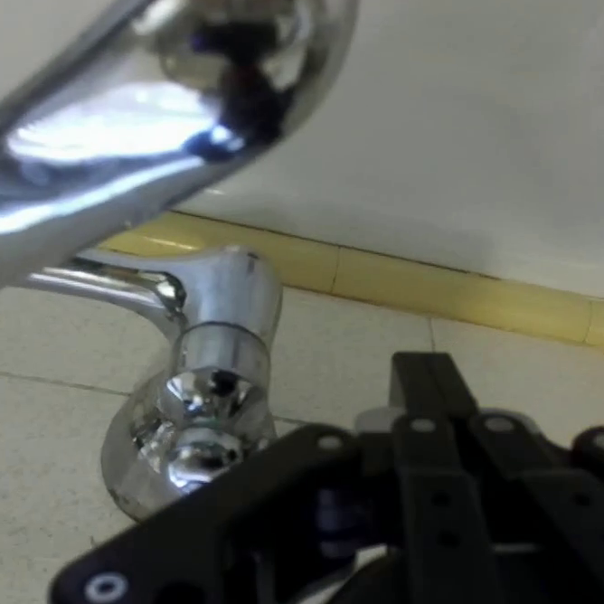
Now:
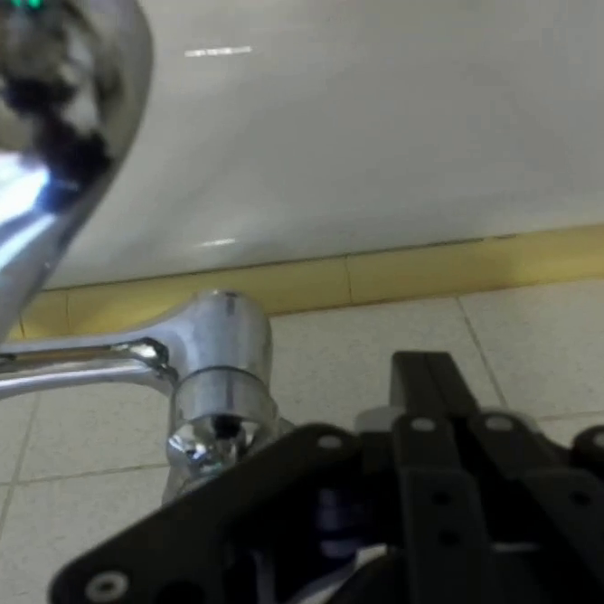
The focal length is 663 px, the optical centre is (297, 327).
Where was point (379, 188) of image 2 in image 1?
[394, 194]
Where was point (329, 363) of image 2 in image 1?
[296, 343]
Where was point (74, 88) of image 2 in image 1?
[284, 43]
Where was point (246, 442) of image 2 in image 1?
[239, 400]
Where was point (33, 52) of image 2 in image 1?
[257, 0]
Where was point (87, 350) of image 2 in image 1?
[102, 266]
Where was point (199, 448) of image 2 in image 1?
[196, 399]
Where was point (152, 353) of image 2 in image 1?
[171, 294]
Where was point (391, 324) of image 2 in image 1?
[362, 324]
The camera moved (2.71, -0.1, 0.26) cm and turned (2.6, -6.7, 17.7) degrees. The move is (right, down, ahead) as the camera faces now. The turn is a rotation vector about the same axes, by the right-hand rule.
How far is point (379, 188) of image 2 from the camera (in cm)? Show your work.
Same point in image 1: (394, 194)
Lens distortion: small
Corrected for the turn = (394, 194) rotated by (-2.6, 6.7, -17.7) degrees = (431, 187)
Disparity in x = 431 - 379 = 52 px
Pixels from centre = 431 - 297 = 134 px
Depth = (focal length * move right - pixels from centre * move ahead) / disparity = (663 * 2.71 - 134 * 0.26) / 52 = (1796.73 - 34.84) / 52 = 1761.89 / 52 = 33.9 cm
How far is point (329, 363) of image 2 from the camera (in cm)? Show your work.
Same point in image 1: (296, 343)
Lens distortion: small
Corrected for the turn = (296, 343) rotated by (-2.6, 6.7, -17.7) degrees = (382, 361)
Disparity in x = 382 - 329 = 53 px
Pixels from centre = 382 - 297 = 85 px
Depth = (focal length * move right - pixels from centre * move ahead) / disparity = (663 * 2.71 - 85 * 0.26) / 53 = (1796.73 - 22.1) / 53 = 1774.63 / 53 = 33.5 cm
